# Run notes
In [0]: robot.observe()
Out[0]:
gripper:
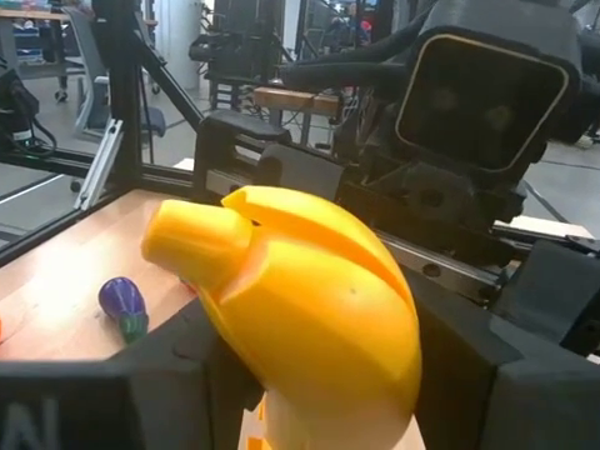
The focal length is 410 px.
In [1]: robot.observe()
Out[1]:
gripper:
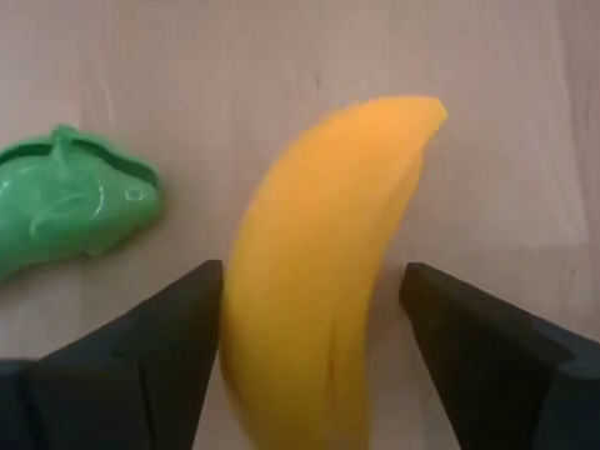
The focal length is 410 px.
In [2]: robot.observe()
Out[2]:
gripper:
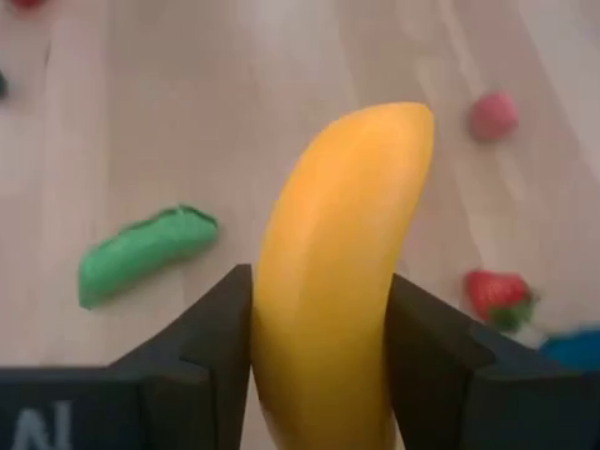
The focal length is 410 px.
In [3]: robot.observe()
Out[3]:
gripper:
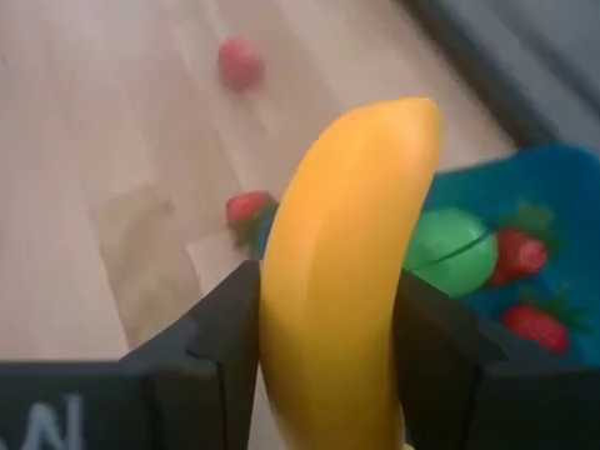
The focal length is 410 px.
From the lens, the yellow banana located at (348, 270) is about 3.1 inches away.
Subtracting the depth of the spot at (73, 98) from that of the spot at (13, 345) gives -2.9 inches.
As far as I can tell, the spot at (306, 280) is 3.1 inches from the camera.
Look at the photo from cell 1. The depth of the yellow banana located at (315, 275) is 3.4 inches.
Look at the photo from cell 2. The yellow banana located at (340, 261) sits 3.2 inches from the camera.
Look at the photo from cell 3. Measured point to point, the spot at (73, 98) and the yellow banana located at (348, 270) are 11.3 inches apart.
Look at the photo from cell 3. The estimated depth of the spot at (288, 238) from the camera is 3.3 inches.
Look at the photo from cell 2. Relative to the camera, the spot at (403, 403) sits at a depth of 3.5 inches.
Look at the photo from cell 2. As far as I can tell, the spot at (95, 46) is 12.8 inches from the camera.
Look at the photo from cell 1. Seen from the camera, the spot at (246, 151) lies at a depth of 4.5 inches.
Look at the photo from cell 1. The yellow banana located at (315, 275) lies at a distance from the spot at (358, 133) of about 1.3 inches.
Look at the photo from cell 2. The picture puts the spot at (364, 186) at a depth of 3.3 inches.
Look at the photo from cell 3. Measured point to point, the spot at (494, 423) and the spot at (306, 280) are 1.5 inches apart.
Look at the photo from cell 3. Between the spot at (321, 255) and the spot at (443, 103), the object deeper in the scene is the spot at (443, 103).
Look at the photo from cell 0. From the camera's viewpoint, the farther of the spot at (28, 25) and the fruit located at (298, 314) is the spot at (28, 25).
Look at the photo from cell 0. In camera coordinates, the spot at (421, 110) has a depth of 5.5 inches.
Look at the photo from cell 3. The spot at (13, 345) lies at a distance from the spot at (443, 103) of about 13.0 inches.
